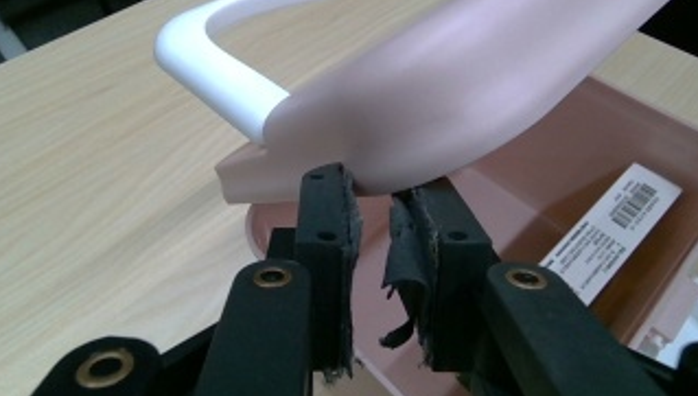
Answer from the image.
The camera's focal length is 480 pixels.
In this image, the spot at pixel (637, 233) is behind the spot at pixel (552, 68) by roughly 16.1cm.
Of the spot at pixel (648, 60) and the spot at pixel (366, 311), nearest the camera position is the spot at pixel (366, 311).
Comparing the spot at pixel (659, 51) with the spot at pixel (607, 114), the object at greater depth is the spot at pixel (659, 51).
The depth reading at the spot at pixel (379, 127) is 8.9cm.
